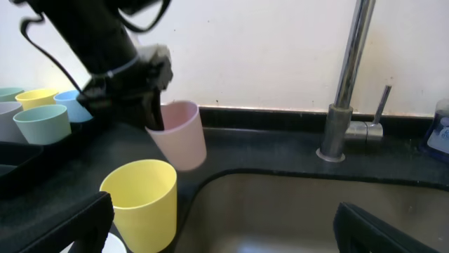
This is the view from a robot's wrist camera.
[request] Cutting a strip off one side of this photo to lose the faucet but keep the pink cup, which side should I cut, left or right?
[reply] right
[request] Would turning the camera left swing it away from or toward the faucet?
[reply] away from
[request] With columns numbered from the right edge, is the column shift that would bring the shallow black plastic tray at column 30, row 161 to the centre negative or positive?
[reply] negative
[request] After a horizontal flip of this photo, the pink cup would be on which side of the gripper: right or left?
[reply] right
